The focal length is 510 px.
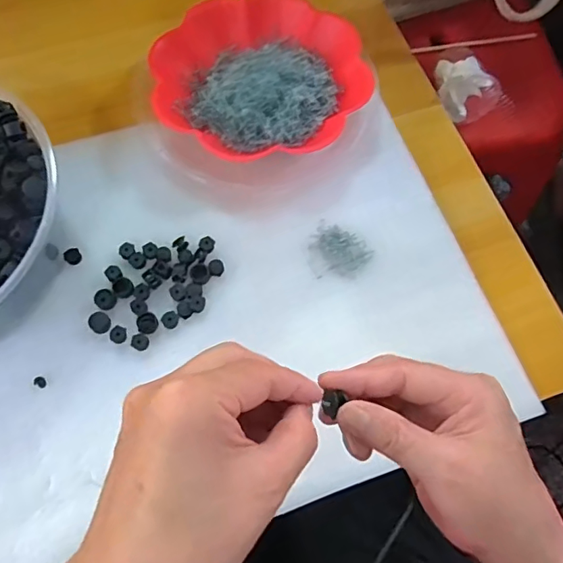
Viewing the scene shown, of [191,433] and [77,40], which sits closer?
[191,433]

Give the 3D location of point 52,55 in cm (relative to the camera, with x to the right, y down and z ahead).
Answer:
(-32.1, -31.7, 69.1)

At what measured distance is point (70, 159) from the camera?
0.507 meters

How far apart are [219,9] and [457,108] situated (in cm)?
28.5

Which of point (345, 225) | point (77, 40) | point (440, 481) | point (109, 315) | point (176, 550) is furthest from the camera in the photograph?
point (77, 40)

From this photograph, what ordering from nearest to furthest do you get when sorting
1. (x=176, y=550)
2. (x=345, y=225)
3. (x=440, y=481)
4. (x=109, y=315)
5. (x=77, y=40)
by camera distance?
(x=176, y=550), (x=440, y=481), (x=109, y=315), (x=345, y=225), (x=77, y=40)

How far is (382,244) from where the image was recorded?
0.477 metres

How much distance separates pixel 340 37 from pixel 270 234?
0.218 m

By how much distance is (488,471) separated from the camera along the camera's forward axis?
0.257 meters

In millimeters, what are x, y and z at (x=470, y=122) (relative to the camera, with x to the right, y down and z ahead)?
(212, -179, 579)

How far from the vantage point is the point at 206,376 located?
0.210 metres

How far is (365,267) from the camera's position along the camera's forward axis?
471 mm

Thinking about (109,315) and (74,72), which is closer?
(109,315)

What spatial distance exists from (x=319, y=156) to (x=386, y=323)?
0.181 meters

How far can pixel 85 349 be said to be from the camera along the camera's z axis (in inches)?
17.15

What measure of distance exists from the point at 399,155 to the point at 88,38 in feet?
1.602

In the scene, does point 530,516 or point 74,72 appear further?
point 74,72

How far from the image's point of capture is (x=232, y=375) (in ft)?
0.710

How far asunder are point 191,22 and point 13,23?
0.946 feet

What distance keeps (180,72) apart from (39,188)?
8.34 inches

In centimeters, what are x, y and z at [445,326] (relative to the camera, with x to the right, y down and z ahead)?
(14.5, 4.0, 45.6)

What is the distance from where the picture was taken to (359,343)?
1.504 ft

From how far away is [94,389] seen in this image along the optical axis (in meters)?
0.428
